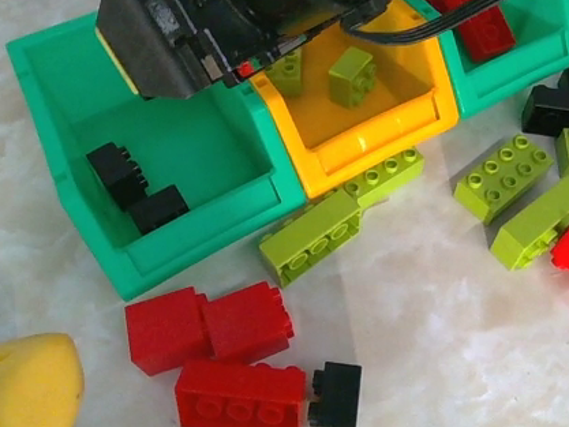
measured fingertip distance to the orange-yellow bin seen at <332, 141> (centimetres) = 24.9
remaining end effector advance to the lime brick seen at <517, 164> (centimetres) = 25.9
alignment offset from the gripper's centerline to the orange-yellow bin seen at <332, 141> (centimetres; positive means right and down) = [-0.9, 6.0]
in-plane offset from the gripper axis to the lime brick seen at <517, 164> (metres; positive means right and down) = [0.115, 0.084]
